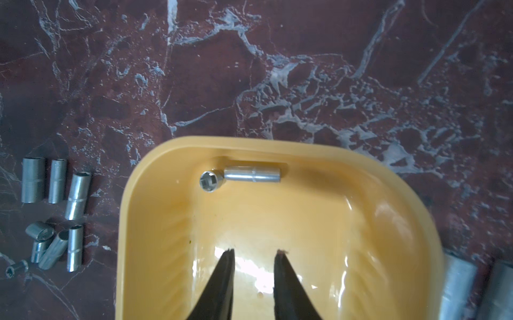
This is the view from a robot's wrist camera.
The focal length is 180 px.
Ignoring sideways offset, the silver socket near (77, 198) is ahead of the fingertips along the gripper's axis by 8.8 cm.
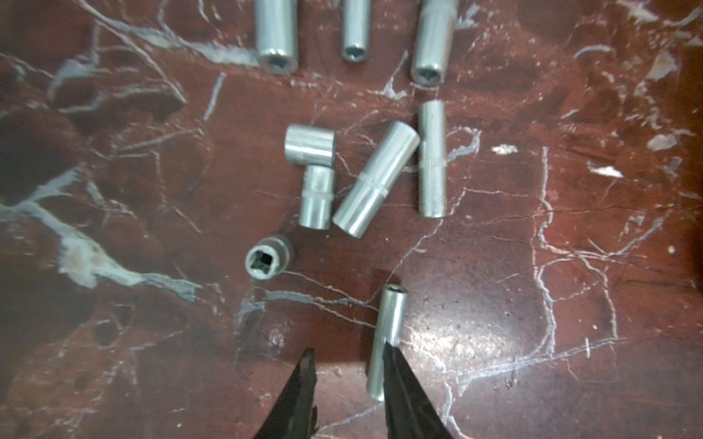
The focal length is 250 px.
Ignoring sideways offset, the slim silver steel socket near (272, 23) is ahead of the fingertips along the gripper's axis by 5.5 cm.
